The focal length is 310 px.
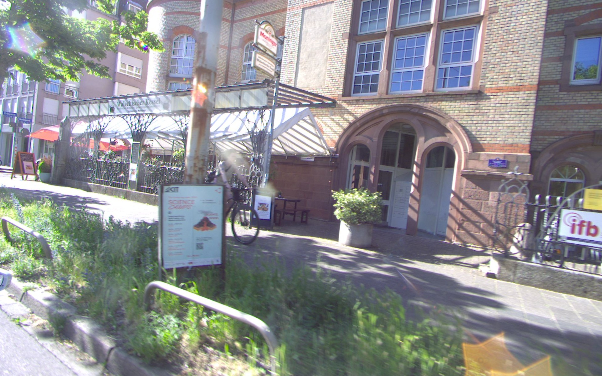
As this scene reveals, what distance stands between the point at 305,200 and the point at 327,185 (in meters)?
1.10

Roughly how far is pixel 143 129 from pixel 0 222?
700 cm

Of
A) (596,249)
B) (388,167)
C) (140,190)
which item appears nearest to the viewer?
(596,249)

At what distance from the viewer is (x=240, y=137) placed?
874 centimetres

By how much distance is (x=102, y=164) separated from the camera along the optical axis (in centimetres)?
1246

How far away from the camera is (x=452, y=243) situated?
9.21 metres

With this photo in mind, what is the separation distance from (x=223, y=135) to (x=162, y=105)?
9.88ft

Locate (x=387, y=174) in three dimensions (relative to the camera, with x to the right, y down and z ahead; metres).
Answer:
(4.05, -1.00, 14.70)

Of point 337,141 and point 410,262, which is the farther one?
point 337,141

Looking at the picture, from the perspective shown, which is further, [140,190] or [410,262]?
[140,190]

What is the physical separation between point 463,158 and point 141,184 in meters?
10.8

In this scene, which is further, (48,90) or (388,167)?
(48,90)

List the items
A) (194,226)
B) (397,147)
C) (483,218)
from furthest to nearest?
(397,147) > (483,218) > (194,226)

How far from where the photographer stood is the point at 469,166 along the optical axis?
9076 millimetres

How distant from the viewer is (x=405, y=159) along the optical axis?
43.9 feet

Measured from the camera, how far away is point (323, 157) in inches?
455

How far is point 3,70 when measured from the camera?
24.4 feet

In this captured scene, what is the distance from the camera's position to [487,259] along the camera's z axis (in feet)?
23.5

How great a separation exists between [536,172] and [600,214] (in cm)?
612

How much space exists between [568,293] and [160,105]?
1147 cm

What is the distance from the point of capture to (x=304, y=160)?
1236 cm

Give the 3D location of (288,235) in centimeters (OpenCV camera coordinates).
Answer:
(-32, 90, 730)

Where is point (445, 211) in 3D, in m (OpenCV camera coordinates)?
(4.98, 0.49, 10.78)
